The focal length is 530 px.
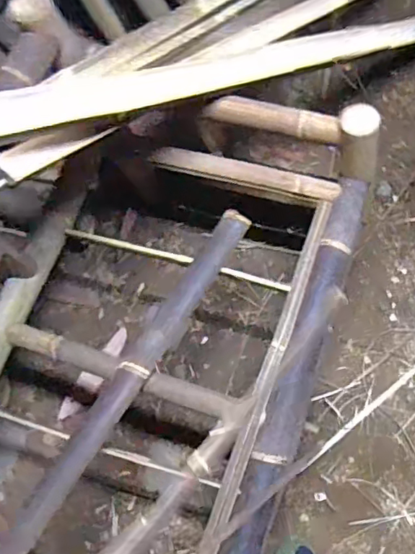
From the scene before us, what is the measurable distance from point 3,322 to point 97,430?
32.5 centimetres

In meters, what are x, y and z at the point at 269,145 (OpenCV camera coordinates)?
(0.201, -0.381, 1.601)

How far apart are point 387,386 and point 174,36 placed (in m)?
0.974

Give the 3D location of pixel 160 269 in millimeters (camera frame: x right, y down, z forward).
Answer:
(-113, -13, 1559)

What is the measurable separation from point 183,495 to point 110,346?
419 millimetres

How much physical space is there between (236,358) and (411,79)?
0.984 m

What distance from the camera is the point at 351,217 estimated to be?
1.118m

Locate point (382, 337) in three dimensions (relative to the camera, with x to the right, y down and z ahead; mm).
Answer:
(464, 162, 1316)

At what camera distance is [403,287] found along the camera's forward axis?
1354 millimetres

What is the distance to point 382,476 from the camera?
119.9 centimetres

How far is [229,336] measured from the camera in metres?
1.417

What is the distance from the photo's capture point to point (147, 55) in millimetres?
1246

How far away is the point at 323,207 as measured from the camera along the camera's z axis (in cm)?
111.8

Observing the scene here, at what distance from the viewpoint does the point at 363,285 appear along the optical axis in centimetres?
136.9

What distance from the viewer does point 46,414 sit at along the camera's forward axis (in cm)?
138.4

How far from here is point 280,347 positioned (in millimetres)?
1016

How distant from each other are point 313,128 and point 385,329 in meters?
0.563

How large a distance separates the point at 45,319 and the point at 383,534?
39.30 inches
